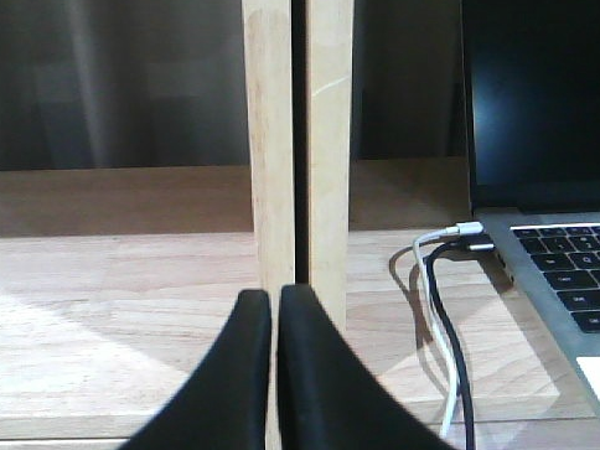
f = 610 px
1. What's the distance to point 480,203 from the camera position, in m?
Roughly 0.472m.
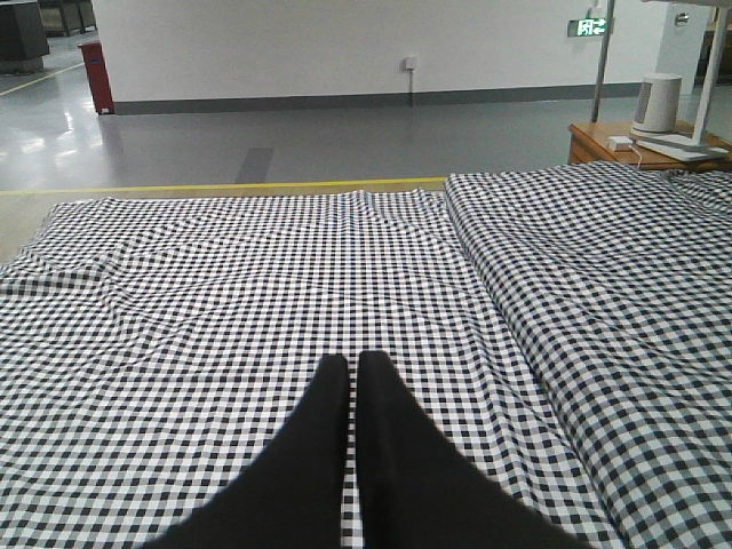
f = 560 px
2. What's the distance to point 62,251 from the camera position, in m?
Roughly 1.231m.
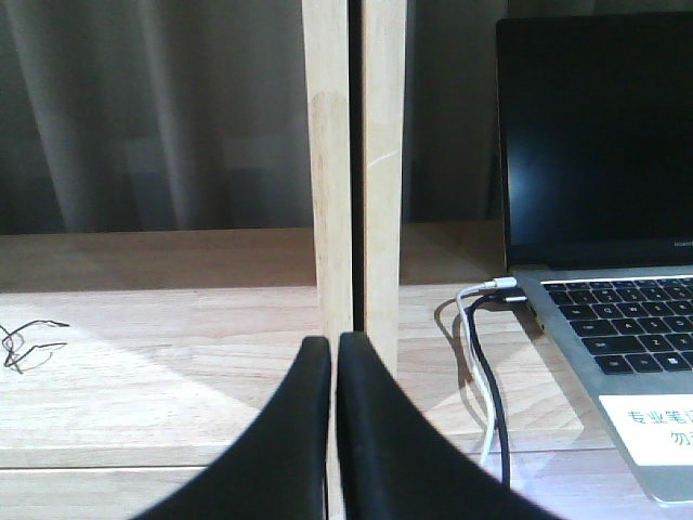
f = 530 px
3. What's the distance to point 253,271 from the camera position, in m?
Roughly 0.501m.
